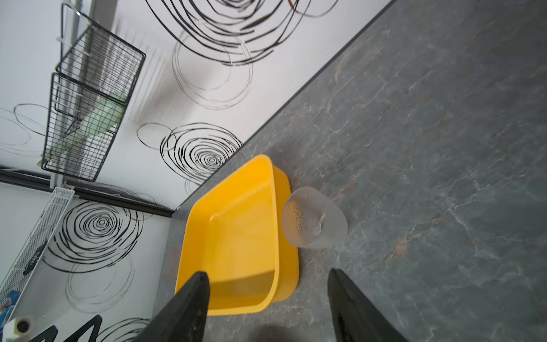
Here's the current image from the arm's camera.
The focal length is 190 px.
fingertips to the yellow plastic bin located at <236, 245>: 38 centimetres
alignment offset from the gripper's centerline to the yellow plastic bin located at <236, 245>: left by 7 centimetres, down by 26 centimetres
